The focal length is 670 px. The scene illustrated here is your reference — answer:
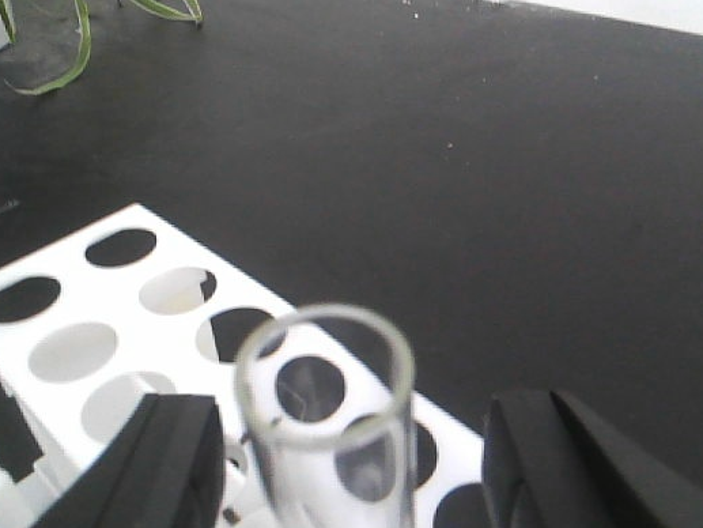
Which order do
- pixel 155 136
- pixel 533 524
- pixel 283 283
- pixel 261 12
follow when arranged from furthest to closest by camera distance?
1. pixel 261 12
2. pixel 155 136
3. pixel 283 283
4. pixel 533 524

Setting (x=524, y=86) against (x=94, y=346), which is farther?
(x=524, y=86)

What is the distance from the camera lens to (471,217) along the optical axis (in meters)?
0.385

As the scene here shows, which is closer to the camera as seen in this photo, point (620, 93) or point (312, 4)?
point (620, 93)

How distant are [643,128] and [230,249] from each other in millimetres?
291

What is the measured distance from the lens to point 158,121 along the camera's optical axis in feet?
1.587

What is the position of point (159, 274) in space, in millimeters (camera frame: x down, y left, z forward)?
(3, 59, 208)

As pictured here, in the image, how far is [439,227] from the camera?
0.378 metres

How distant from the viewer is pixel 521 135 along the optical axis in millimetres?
455

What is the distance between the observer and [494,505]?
0.345 ft

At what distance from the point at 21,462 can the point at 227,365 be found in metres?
0.139

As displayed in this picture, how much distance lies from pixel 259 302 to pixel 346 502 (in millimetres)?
111

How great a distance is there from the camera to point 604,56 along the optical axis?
54.8 centimetres

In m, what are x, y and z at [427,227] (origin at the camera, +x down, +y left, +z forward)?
(-0.020, -0.043, 0.378)

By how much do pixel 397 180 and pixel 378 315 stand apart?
120 millimetres

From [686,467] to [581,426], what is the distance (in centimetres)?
19.4

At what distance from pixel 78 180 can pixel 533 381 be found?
0.303 metres

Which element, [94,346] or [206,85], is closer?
[94,346]

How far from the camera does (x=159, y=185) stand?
0.419m

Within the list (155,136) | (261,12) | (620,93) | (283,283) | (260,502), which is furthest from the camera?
(261,12)

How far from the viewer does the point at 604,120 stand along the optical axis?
0.468m

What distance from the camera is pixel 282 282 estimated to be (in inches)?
13.57

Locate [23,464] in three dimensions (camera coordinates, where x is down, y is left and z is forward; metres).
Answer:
(0.078, 0.128, 0.265)
